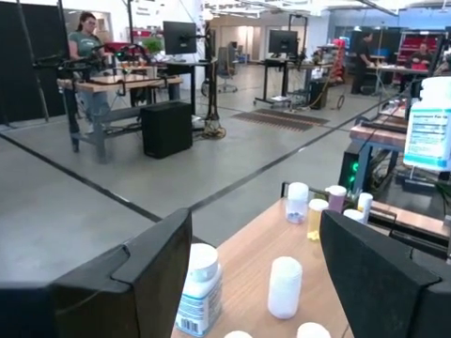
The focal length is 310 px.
Can you tell me the distance from the gripper's fingers to the white cap at (317, 202)? Answer: about 366mm
what in-plane offset gets the end effector aligned with the bigger white bottle at (443, 115) in the wrist cam view Answer: right: 192mm and up: 6mm
how far is the bigger white bottle at (443, 115) in front of gripper along the direction its pointing Answer: about 196mm
